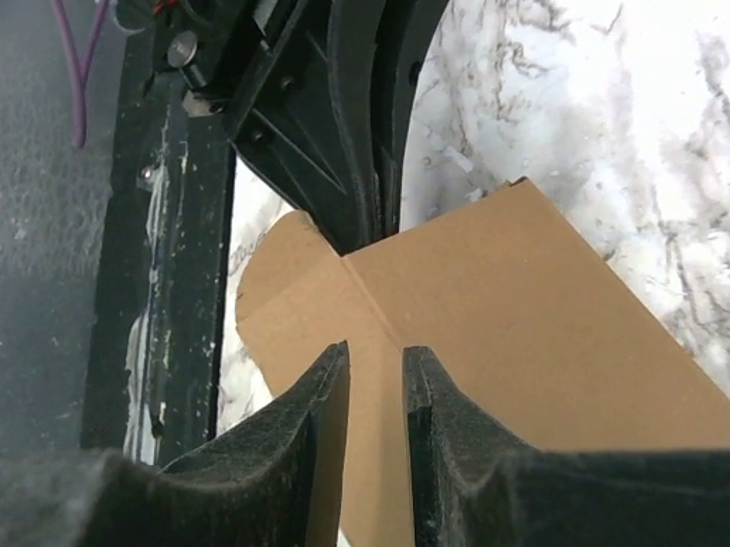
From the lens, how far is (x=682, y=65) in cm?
26.3

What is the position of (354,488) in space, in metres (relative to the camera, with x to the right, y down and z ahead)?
(-0.003, 0.070, 0.180)

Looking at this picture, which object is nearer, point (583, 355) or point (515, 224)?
point (583, 355)

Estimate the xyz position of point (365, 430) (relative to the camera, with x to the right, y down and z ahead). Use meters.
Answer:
(0.000, 0.053, 0.186)

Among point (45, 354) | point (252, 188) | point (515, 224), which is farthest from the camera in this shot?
point (45, 354)

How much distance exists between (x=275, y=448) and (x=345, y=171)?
149mm

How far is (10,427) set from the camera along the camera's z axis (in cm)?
46.8

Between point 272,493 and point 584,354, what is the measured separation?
14.9 centimetres

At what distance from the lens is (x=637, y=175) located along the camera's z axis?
0.263 metres

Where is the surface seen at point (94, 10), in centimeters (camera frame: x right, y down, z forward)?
(-24.8, -24.2, 53.0)

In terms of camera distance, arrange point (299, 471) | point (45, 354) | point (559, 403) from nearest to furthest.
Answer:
point (299, 471) < point (559, 403) < point (45, 354)

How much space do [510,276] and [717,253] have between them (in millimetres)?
111

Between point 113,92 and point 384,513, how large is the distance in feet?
1.466

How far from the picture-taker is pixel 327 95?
0.209m

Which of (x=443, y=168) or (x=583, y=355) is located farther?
(x=443, y=168)

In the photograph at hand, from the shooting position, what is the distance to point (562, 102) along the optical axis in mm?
290

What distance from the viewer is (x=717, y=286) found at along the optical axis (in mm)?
237

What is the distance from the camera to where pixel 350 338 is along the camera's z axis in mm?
201

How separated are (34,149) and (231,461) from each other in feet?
1.836

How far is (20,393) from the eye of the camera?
0.471m

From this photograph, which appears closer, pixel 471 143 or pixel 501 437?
pixel 501 437

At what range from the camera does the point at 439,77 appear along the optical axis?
33.2 centimetres

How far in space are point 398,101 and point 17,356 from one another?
0.427 meters
